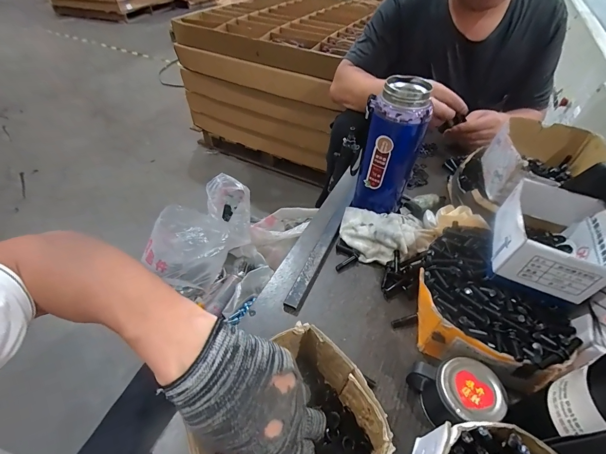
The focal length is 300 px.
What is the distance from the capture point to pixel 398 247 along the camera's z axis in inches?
17.80

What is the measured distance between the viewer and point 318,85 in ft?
4.328

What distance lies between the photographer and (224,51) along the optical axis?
1.337m

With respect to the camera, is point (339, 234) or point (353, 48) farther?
point (353, 48)

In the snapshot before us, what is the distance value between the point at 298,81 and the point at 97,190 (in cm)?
119.4

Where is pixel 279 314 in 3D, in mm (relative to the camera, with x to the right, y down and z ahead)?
(-31, 119, 404)

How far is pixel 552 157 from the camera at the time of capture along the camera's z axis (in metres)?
0.520

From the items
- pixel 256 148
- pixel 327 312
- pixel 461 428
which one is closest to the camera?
pixel 461 428

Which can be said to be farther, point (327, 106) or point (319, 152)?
point (319, 152)

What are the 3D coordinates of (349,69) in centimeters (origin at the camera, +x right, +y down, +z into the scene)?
(13.1, -44.8, 85.4)

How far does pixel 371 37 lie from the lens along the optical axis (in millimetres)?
828

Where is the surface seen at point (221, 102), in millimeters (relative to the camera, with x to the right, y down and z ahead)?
(-414, -631, 1519)

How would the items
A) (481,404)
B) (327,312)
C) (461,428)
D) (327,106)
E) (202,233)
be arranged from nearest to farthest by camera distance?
(461,428)
(481,404)
(327,312)
(202,233)
(327,106)

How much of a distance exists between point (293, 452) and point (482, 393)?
7.36 inches

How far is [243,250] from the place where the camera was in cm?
126.5

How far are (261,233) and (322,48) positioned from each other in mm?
866

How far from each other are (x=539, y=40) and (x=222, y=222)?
1049mm

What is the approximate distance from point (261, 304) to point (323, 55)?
1.155 m

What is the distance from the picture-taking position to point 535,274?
308 mm

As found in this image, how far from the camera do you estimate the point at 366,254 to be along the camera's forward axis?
1.530 ft

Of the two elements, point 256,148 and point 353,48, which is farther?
point 256,148

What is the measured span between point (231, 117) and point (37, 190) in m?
1.034

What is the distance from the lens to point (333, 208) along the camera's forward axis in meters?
0.540
